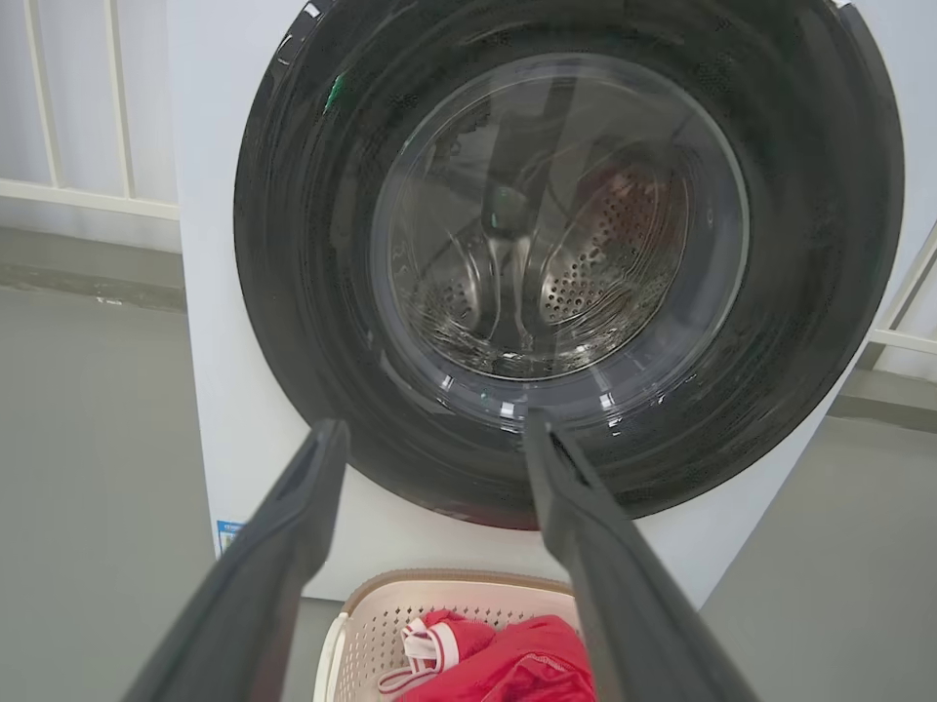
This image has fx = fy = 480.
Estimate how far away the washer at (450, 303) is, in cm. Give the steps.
Actual span ≈ 50.5 cm
Edge pixels: (188, 303), (877, 303)
Span in pixels = 877 - 188 = 689 px
Depth = focal length · actual span / span in pixels = 480 · 50.5 / 689 = 35.2 cm
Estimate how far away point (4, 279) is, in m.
1.04
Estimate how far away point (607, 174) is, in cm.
34.8
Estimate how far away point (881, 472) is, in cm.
96.8
